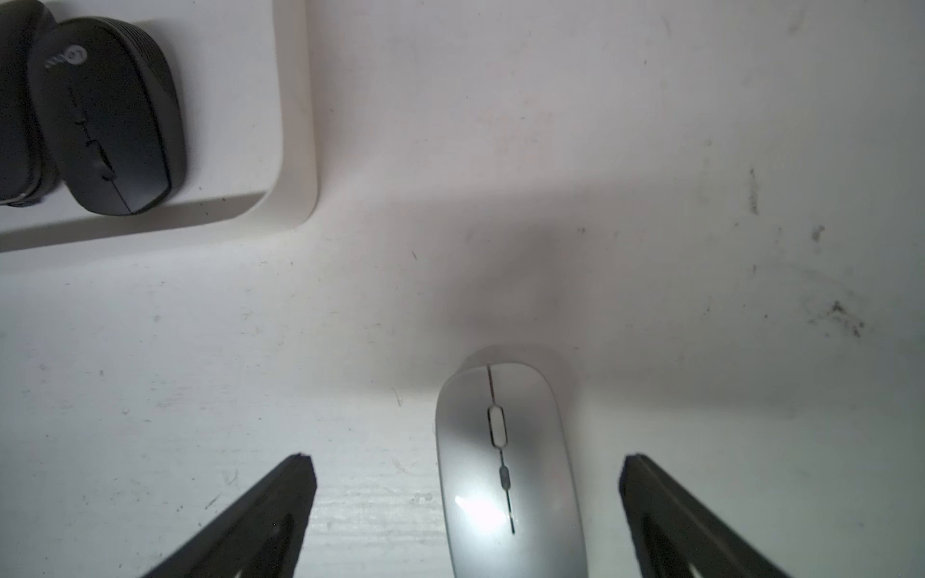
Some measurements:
[request] Splitting the image with a vertical line between the black mouse at <101, 81> and the silver mouse at <512, 516>, is the black mouse at <101, 81> in the left or right part?
[reply] left
[request] In the camera's view, would moving the gripper a little to the left bring it sideways nearer to the black mouse at <101, 81>?
[reply] yes
